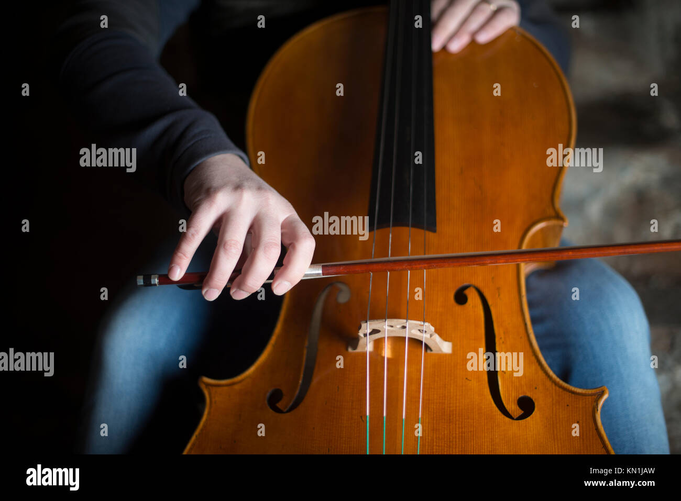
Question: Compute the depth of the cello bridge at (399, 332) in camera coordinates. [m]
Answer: It's roughly 0.565m from the lens.

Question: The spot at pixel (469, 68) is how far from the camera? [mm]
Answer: 768mm or so.

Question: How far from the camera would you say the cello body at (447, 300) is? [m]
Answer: Roughly 0.602m.

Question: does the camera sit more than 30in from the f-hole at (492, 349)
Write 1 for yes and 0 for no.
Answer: 0

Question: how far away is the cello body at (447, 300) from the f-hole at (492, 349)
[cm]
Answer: Looks like 6.5cm.

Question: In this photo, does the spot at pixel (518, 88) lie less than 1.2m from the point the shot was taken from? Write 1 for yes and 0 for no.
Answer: 1

